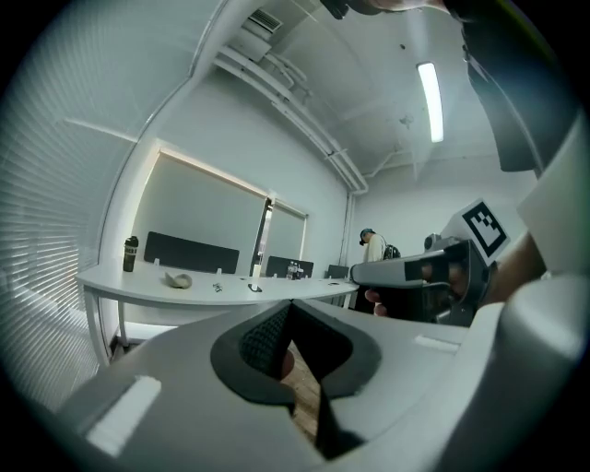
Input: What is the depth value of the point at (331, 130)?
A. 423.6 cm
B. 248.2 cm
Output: B
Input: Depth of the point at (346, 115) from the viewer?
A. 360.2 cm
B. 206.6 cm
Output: B
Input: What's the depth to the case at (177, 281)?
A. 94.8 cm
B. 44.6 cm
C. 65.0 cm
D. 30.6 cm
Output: C
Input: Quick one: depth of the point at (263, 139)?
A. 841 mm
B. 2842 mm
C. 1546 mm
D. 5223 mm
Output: C
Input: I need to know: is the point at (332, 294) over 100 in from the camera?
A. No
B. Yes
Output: A
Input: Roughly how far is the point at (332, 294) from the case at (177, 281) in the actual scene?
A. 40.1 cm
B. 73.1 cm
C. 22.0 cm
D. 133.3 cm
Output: D
